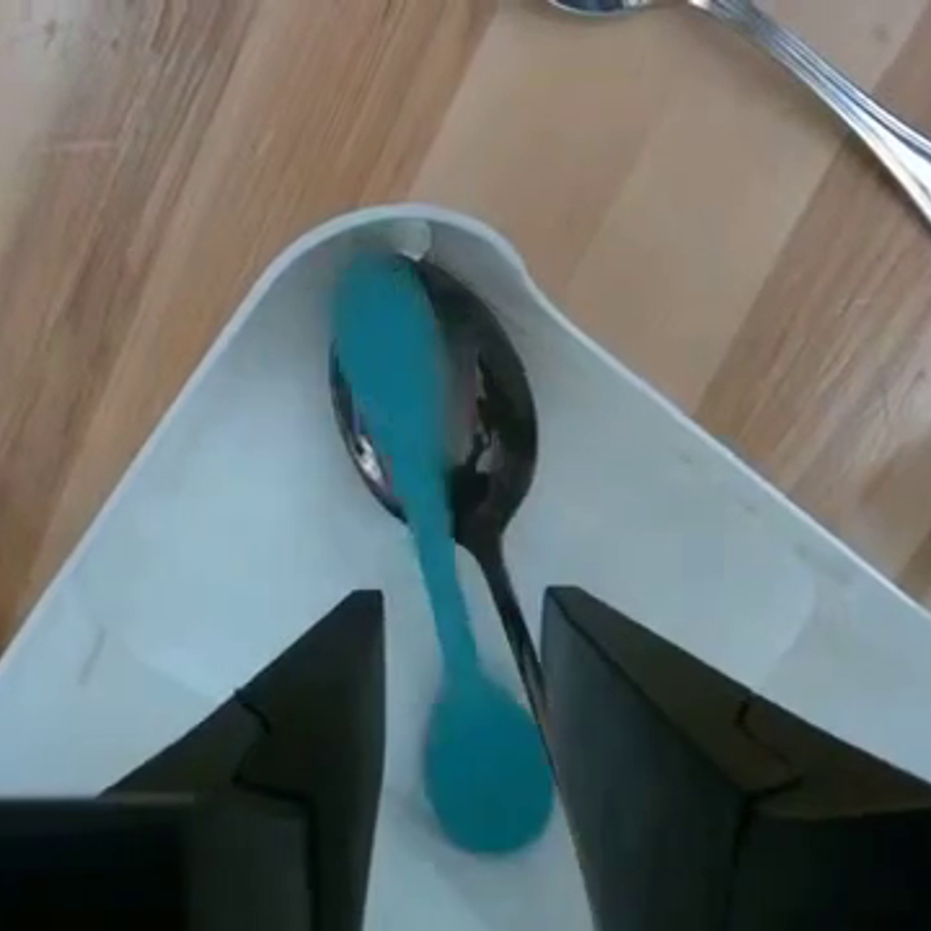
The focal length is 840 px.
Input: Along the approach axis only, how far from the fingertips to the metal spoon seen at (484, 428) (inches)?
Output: 2.8 inches
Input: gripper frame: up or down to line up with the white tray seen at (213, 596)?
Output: Down
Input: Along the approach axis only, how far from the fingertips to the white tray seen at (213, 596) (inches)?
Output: 3.6 inches
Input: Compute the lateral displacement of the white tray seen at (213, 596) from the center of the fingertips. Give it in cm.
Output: Left 5.7 centimeters
